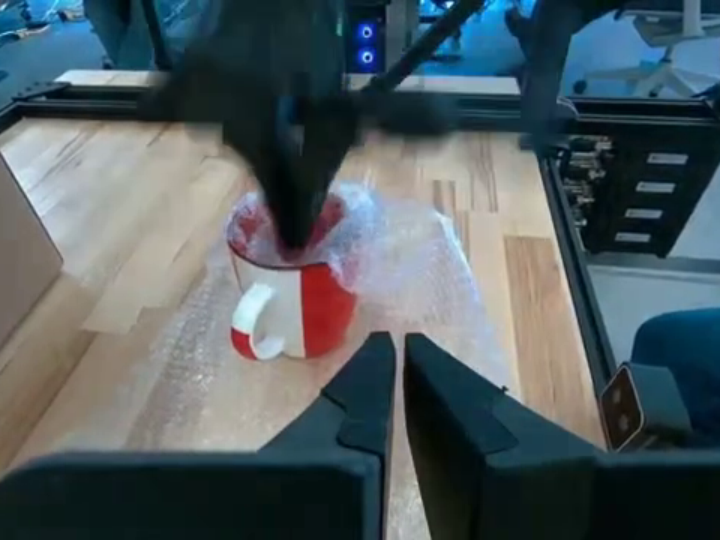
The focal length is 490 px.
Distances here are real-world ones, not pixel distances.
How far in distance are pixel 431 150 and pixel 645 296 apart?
1.140 m

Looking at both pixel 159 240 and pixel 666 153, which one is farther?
pixel 666 153

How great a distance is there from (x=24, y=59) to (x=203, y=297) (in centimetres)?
353.1

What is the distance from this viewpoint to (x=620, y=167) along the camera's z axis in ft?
2.018

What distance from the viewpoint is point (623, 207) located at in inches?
25.64

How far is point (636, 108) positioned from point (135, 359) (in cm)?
62.9

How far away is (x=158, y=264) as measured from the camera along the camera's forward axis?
457 mm

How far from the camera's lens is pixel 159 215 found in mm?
518

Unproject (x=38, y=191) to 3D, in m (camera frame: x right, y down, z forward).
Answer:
(-0.374, -0.092, 0.558)

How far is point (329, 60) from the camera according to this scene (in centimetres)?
25.7

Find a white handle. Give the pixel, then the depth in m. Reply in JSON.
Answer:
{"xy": [254, 324], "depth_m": 0.303}

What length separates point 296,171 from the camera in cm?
27.6

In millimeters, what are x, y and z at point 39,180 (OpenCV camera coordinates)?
(-384, -107, 575)

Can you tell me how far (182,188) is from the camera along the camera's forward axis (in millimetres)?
555

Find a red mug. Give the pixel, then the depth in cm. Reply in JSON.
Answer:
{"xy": [300, 306], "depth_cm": 31.7}

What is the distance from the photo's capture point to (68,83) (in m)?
0.765

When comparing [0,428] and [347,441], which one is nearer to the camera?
[347,441]

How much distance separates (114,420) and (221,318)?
0.361 feet

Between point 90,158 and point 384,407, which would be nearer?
point 384,407
